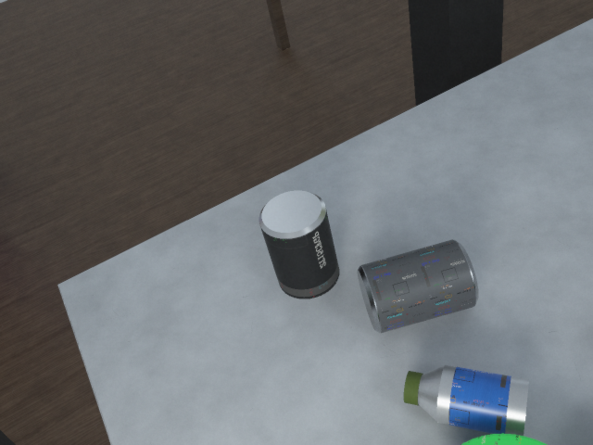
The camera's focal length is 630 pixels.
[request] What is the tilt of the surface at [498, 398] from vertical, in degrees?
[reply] 71°
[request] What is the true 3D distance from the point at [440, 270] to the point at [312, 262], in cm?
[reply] 13.8cm
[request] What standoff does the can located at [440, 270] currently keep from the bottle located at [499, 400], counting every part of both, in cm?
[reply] 5.5cm
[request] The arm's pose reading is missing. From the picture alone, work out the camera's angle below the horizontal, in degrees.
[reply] 43°
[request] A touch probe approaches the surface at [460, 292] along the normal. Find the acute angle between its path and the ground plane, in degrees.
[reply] 22°
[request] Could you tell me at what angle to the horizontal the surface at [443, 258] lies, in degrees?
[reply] 6°
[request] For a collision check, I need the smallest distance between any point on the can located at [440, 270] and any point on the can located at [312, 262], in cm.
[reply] 3.7cm
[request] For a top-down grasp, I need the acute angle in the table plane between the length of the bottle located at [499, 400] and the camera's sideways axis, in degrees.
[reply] 19°
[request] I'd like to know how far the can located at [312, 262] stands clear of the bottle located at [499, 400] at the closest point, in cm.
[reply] 15.4cm
